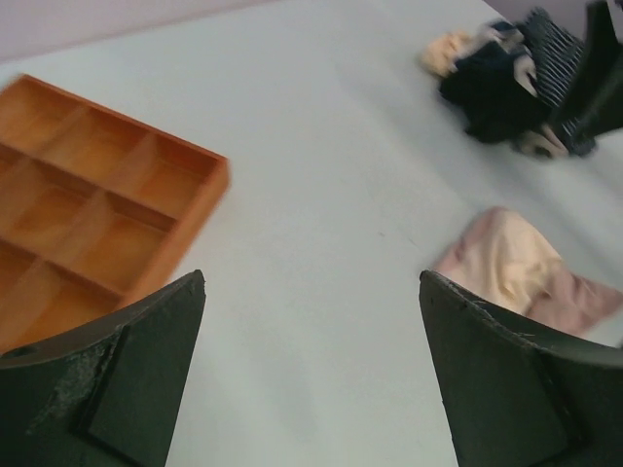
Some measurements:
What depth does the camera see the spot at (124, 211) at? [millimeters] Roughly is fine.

400 mm

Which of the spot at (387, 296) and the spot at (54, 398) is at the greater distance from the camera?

the spot at (387, 296)

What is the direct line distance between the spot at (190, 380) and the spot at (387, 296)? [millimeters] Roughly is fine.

213 mm

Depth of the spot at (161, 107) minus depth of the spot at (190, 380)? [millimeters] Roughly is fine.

149 mm

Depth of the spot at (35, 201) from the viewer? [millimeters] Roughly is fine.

400 mm

